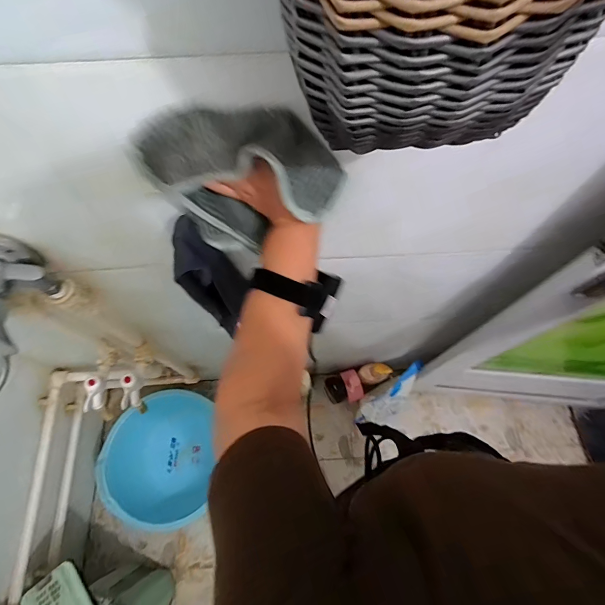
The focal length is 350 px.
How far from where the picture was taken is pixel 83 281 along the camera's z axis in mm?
534

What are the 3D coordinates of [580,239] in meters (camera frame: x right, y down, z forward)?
(0.385, -0.087, 0.479)

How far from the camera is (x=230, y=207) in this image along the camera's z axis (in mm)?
373

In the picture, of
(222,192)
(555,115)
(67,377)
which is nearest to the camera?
(222,192)

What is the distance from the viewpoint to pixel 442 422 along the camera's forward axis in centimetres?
128.4

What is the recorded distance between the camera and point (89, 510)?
1.16m

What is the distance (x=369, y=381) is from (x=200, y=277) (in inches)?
32.61

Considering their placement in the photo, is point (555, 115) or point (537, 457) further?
point (537, 457)

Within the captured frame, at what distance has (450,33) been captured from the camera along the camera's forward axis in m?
0.12

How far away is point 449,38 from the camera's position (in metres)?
0.13

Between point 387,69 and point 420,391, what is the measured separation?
1289 mm

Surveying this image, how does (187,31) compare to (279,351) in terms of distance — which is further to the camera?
(279,351)

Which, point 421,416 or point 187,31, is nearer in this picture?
point 187,31

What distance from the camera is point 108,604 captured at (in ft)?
2.62

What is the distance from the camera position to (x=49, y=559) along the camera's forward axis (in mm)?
945

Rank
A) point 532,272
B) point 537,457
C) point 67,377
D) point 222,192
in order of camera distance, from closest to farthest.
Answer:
point 222,192 → point 532,272 → point 67,377 → point 537,457

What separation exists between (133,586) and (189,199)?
1058 millimetres

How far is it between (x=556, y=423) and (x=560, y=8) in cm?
150.5

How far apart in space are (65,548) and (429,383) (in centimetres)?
130.8

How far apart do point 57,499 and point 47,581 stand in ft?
0.84

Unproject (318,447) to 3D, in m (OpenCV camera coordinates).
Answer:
(0.058, 0.526, 1.253)

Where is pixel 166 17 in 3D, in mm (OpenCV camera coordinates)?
(-88, -185, 224)

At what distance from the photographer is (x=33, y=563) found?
90.5 cm
